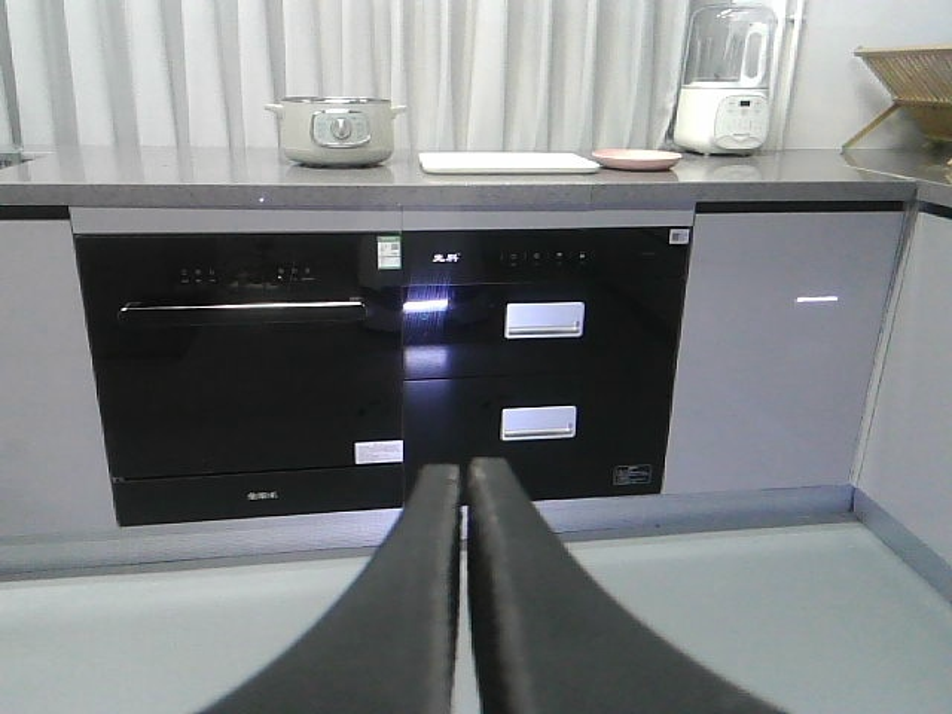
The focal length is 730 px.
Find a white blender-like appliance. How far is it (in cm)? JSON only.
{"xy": [725, 84], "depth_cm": 185.2}
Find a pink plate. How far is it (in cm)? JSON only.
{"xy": [635, 156], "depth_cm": 166.9}
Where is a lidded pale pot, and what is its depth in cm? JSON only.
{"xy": [338, 131], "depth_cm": 150.1}
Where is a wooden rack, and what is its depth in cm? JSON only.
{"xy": [909, 75], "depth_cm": 191.3}
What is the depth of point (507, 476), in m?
0.107
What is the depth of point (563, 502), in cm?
167.7
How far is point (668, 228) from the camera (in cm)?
148.0
